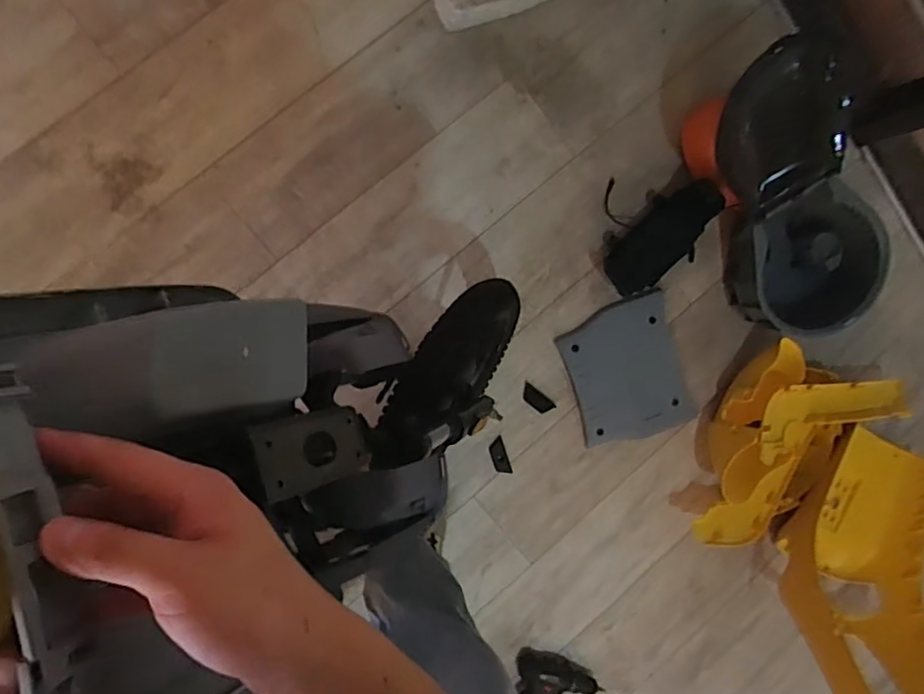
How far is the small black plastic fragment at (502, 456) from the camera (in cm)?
125.4
